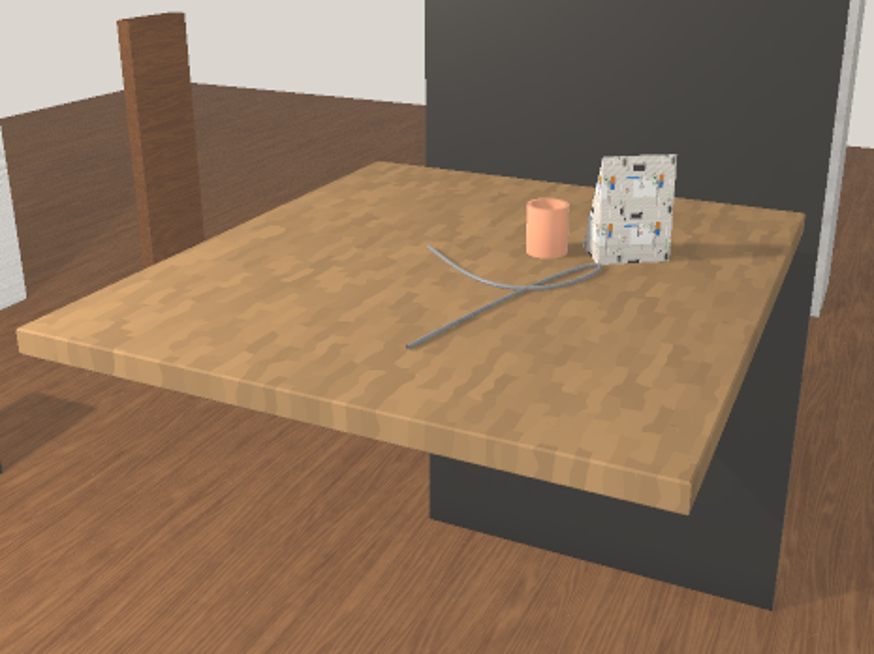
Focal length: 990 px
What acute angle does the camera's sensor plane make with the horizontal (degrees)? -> 66 deg
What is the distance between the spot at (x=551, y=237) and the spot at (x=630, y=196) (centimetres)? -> 11 centimetres
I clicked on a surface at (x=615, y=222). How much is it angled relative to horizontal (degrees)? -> 90 deg
